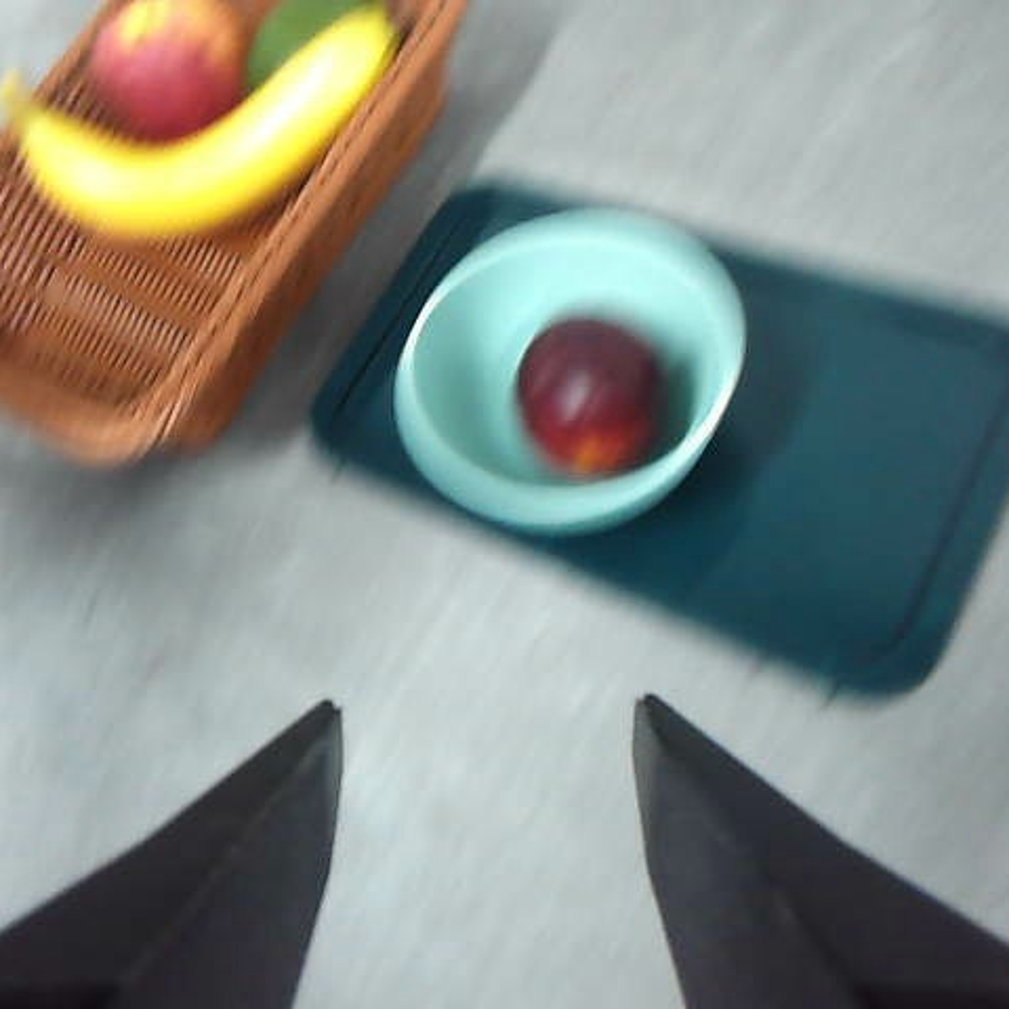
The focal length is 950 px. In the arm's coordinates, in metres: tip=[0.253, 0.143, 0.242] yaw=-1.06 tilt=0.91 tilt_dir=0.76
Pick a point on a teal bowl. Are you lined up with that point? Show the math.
Teal bowl: at (471, 375)
Going straight down, the gripper lands at: (683, 906)
Offset right in the picture ≈ -0.060 m
Offset up in the picture ≈ 0.192 m
Picture right, in the arm's axes = (cos(yaw), sin(yaw)) = (cos(-1.06), sin(-1.06)) = (0.489, -0.872)
Picture up, in the arm's axes = (-sin(yaw), cos(yaw)) = (0.872, 0.489)
Move = offset right × picture right + offset up × picture up = -0.060 × (0.489, -0.872) + 0.192 × (0.872, 0.489) = (0.138, 0.146) m
New position = tip + move = (0.253, 0.143) + (0.138, 0.146) = (0.391, 0.289) m
Length of the move = √(0.138² + 0.146²) = 0.201 m
Lined up (within 0.02 m)? 0.201 ≥ 0.02, so no
